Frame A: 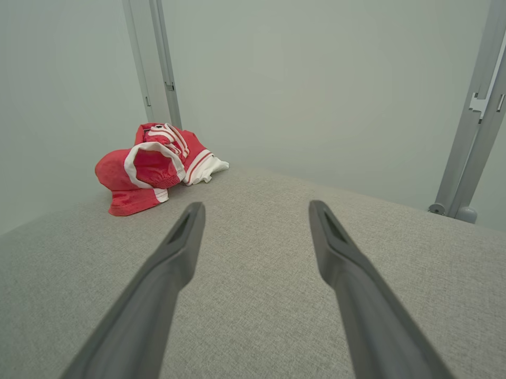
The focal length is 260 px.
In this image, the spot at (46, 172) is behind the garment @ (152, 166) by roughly 30.2 cm.
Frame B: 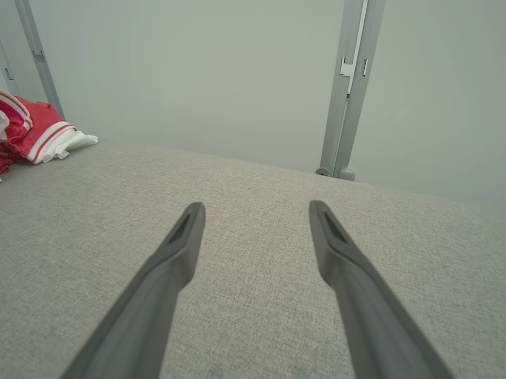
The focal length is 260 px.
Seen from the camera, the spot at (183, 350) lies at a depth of 15.7 cm.
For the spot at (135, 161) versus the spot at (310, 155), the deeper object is the spot at (310, 155).
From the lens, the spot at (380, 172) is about 57.2 cm away.
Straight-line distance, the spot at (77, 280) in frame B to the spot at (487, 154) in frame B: 66.5 cm.
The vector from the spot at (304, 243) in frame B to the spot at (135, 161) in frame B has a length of 28.9 cm.
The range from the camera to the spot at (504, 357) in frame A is 19.0 cm.
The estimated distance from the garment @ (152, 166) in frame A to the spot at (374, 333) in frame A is 40.0 cm.
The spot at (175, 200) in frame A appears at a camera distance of 42.6 cm.
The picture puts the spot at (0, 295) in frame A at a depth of 28.1 cm.
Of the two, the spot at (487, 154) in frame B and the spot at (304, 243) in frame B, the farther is the spot at (487, 154) in frame B.
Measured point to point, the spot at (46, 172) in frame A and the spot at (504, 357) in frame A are 95.0 cm apart.
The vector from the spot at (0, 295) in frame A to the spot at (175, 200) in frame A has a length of 24.3 cm.
